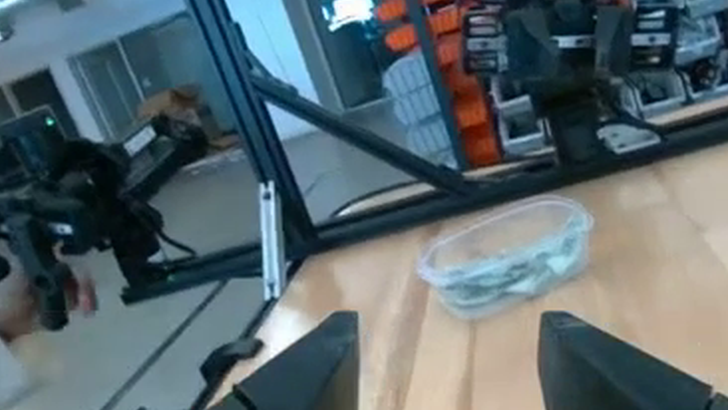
Looking at this photo, what's the depth of point (x=327, y=283)? A rough figure will do. Reply in plain English.
Its depth is about 708 millimetres.
Give me the depth of point (x=498, y=227). A rough figure will do. Reply in plain English.
Roughly 641 millimetres.
Depth-wise, which is further back, point (x=565, y=213) or point (x=269, y=263)? Reply in plain English.
Point (x=269, y=263) is the farther one.
How far is point (x=351, y=20) from where the picture was taken? A rough figure will do. Reply in plain English.
The camera is 5094 millimetres from point (x=351, y=20).
